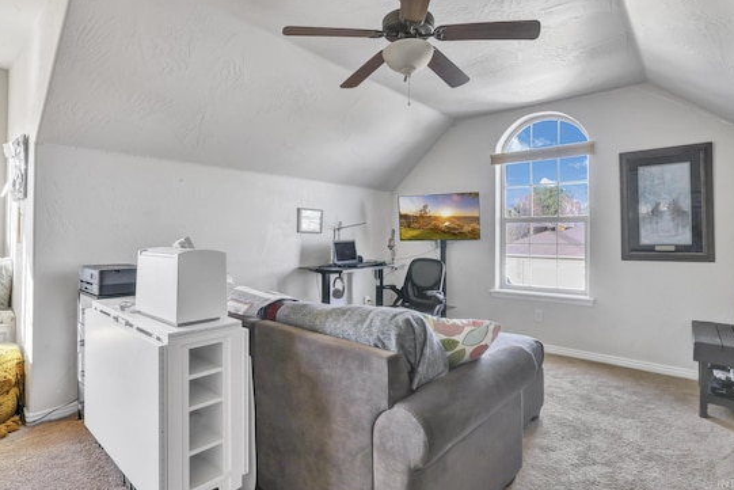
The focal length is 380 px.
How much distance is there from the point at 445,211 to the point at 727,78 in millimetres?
2583

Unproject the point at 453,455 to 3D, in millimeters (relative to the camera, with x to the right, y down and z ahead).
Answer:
(317, 761, 1365)

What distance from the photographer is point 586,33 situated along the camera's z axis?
2419 mm

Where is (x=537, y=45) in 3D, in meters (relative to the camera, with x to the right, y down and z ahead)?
(1.22, -1.42, 2.59)

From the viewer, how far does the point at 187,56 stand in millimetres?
2480

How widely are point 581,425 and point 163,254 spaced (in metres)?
2.55

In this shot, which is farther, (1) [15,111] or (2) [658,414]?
(1) [15,111]

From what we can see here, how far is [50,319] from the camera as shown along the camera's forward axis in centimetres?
253

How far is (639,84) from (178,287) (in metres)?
3.94

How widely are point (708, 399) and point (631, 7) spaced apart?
8.09ft

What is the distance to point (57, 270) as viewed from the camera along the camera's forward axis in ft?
8.36

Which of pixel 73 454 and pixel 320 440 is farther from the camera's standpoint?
pixel 73 454

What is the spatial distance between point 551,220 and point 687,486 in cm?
257

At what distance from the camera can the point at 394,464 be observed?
120cm

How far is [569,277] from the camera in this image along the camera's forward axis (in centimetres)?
379

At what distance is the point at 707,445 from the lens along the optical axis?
208cm

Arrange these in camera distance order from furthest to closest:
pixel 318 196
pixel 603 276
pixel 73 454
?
pixel 318 196
pixel 603 276
pixel 73 454

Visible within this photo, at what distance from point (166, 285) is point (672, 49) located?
3.13 m

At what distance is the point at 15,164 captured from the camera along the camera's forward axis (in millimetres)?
2768

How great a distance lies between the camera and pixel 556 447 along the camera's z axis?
6.87 feet

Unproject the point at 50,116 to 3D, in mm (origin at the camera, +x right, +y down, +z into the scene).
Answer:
(-1963, -805, 2400)

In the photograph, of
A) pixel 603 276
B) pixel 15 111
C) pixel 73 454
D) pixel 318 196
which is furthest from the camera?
pixel 318 196

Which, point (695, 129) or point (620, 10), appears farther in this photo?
point (695, 129)
